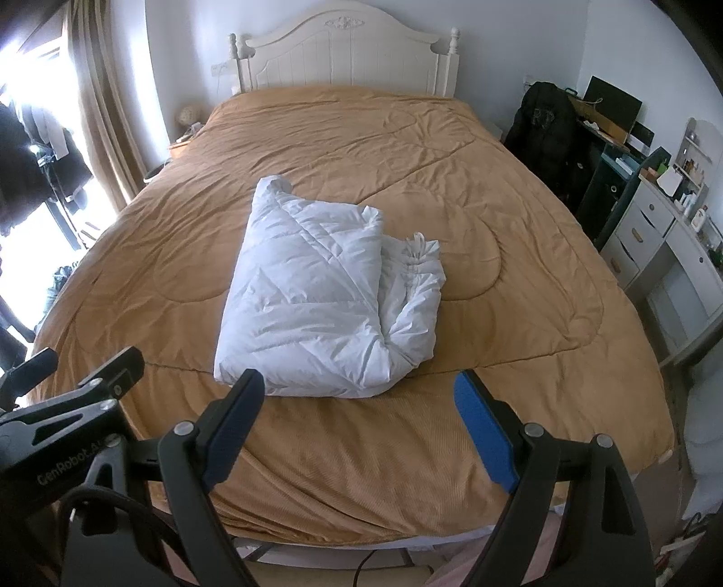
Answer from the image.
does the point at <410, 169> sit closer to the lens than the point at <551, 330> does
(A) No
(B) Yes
(A)
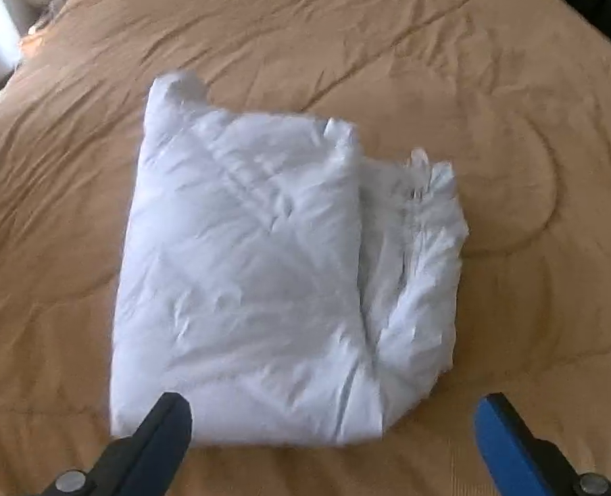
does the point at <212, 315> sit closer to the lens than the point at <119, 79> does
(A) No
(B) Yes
(B)
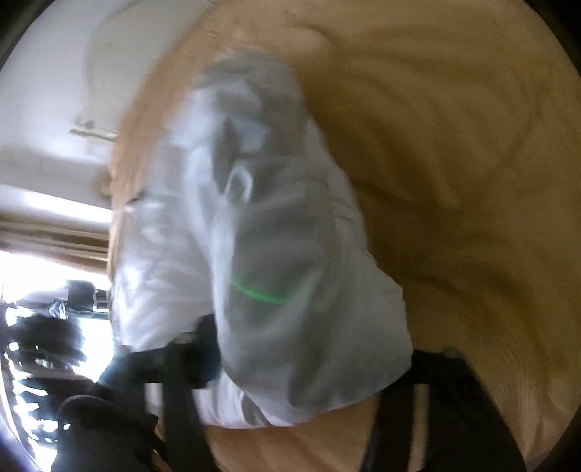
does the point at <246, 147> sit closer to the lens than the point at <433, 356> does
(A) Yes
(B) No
(B)
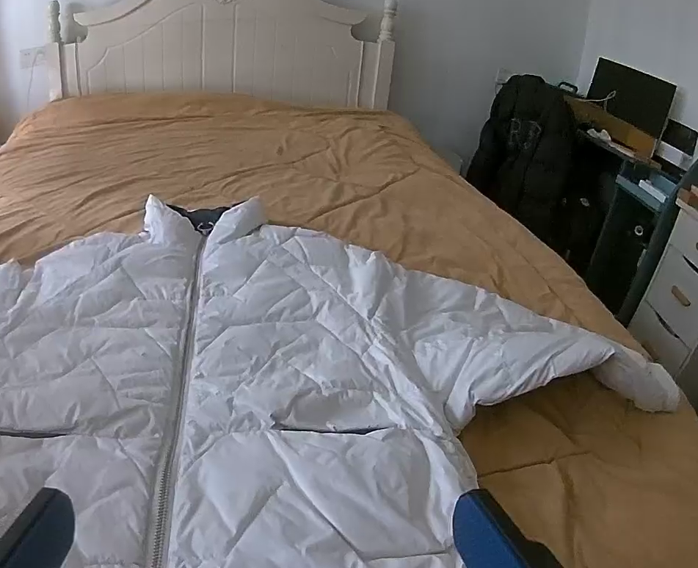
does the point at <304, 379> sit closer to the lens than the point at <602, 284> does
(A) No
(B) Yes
(B)
